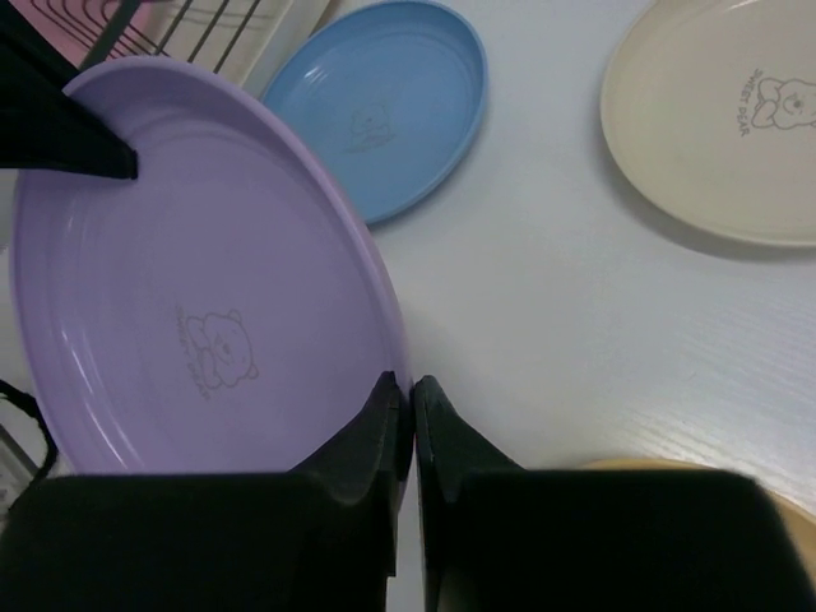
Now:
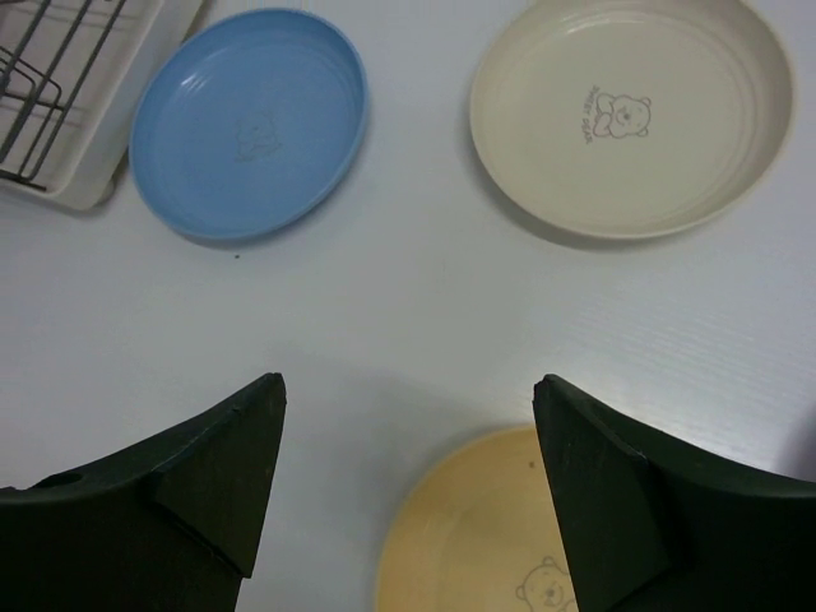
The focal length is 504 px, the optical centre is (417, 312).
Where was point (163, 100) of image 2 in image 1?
[286, 91]
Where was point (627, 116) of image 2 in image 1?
[799, 104]
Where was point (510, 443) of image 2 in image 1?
hidden
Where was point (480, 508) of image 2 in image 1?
hidden
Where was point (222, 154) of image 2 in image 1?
[336, 144]
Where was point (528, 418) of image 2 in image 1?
[645, 449]
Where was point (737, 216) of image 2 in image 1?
out of view
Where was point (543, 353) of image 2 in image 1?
[670, 376]
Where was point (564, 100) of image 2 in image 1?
[715, 86]
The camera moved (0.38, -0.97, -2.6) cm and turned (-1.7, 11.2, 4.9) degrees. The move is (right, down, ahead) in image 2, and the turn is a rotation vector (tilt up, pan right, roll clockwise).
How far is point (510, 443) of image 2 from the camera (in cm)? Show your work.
In image 1: hidden, so can't triangulate
Depth by eye: about 29.3 cm
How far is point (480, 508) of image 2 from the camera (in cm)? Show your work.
In image 1: hidden, so can't triangulate
Depth by eye: about 29.7 cm
